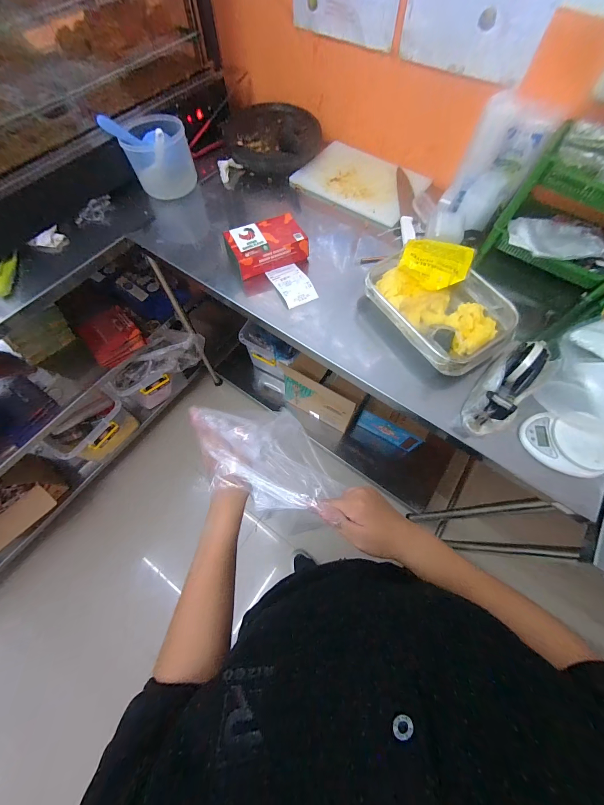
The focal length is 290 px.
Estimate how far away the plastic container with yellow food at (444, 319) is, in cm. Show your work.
Edges: (392, 255), (490, 359)
Real size: about 30.8 cm
Size in the image = sqrt((490 - 392)^2 + (359 - 255)^2) = 143 px
Depth = focal length * real size / size in the image = 290 * 30.8 / 143 = 62.5 cm
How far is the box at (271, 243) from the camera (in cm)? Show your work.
Edges: (233, 257), (306, 235)
Real size: about 18.7 cm
Size in the image = sqrt((306 - 233)^2 + (257 - 235)^2) = 76 px
Depth = focal length * real size / size in the image = 290 * 18.7 / 76 = 71.4 cm
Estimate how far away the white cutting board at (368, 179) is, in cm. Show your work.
Edges: (289, 178), (430, 183)
Real size: about 42.3 cm
Size in the image = sqrt((430 - 289)^2 + (183 - 178)^2) = 141 px
Depth = focal length * real size / size in the image = 290 * 42.3 / 141 = 87.0 cm
